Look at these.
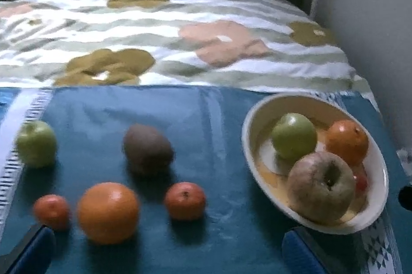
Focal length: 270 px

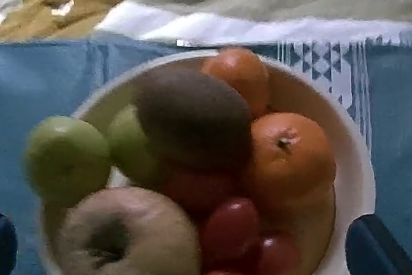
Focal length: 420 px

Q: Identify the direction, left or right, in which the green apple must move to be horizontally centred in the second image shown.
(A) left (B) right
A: (B) right
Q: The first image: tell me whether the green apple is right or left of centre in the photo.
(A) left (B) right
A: (A) left
